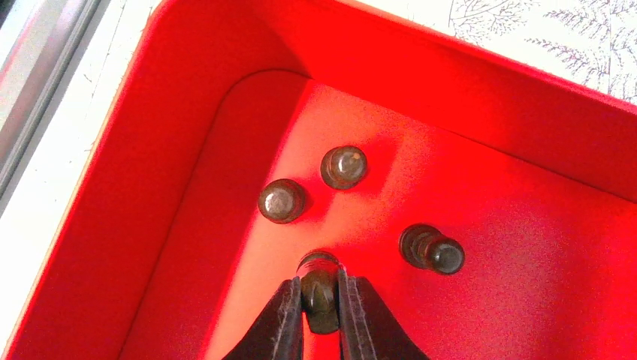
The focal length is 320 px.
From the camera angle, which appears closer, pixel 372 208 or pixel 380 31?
pixel 380 31

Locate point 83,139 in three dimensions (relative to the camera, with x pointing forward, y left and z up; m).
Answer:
(0.120, 0.089, 0.016)

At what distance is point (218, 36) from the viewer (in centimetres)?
8.8

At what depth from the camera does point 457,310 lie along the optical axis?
118mm

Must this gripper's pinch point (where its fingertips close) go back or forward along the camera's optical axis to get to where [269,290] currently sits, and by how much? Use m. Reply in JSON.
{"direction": "forward", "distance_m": 0.021}

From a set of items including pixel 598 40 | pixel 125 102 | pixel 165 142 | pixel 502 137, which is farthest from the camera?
pixel 598 40

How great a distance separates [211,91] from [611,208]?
0.154 metres

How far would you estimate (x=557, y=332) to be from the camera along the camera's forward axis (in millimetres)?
119

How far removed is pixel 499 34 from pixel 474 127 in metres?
0.048

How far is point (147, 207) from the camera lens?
92 mm

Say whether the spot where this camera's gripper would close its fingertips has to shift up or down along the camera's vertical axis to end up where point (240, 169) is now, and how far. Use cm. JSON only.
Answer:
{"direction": "up", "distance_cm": 3.9}

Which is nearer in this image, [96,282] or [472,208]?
[96,282]

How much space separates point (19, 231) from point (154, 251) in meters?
0.055

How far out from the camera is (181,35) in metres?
0.074

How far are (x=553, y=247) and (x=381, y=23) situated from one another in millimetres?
108

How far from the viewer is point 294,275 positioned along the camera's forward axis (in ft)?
0.383

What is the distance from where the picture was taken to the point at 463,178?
122 mm

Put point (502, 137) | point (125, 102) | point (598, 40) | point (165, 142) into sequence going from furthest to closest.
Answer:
point (598, 40)
point (502, 137)
point (165, 142)
point (125, 102)

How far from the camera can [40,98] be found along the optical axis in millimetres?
123

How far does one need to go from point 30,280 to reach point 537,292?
0.613 feet

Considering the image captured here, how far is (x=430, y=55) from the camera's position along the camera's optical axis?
0.253ft

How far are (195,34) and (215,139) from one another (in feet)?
0.150

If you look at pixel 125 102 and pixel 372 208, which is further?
pixel 372 208

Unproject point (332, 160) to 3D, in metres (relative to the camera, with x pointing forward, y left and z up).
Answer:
(0.098, -0.004, 0.007)

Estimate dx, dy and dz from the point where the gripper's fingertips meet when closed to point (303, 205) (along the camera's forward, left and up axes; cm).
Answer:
(1.7, 0.8, 2.6)

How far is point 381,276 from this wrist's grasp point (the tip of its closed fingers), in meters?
0.031

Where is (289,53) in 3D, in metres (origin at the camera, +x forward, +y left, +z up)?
(0.108, 0.010, 0.043)
